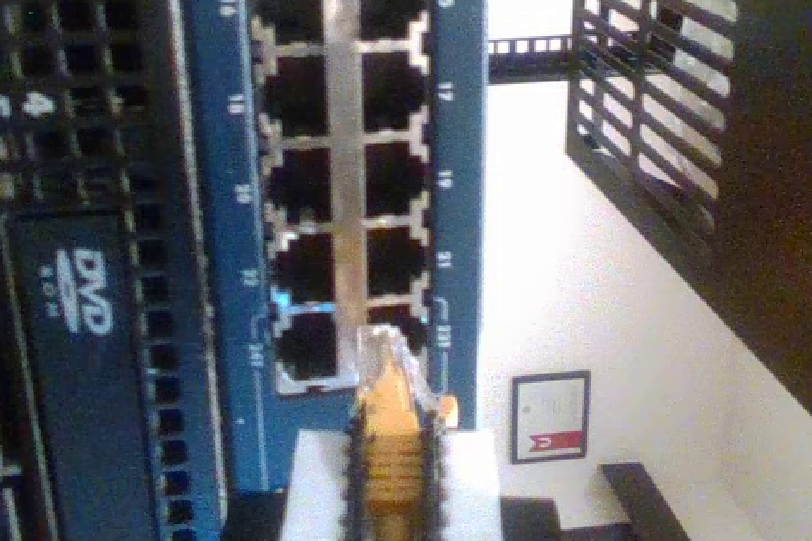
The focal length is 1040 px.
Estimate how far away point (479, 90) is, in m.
0.162
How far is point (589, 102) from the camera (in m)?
0.605
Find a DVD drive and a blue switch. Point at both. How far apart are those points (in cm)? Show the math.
DVD drive: at (100, 387), depth ~ 15.6 cm
Blue switch: at (450, 79), depth ~ 16.1 cm
Difference across the image ~ 7.0 cm
Depth difference = 16.1 - 15.6 = 0.5 cm
Straight-line distance = sqrt(difference across the image**2 + depth difference**2) = sqrt(7.0**2 + 0.5**2) = 7.0 cm
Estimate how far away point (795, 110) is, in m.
0.373
